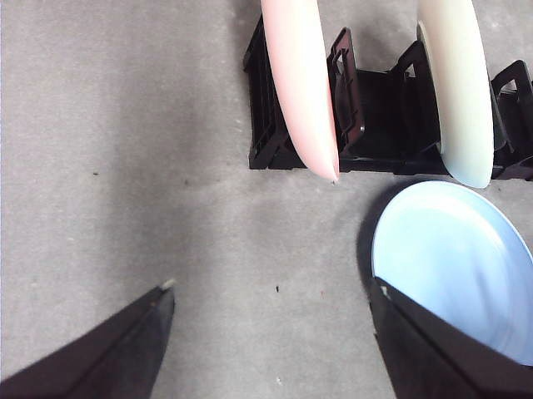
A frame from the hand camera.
Right now, the rack located at 383,109 is 34 cm from the gripper tips.
The plate located at 454,258 is positioned to the gripper's right.
Ignoring sideways offset, the plate located at 454,258 is ahead of the fingertips along the tool axis by 24 cm.
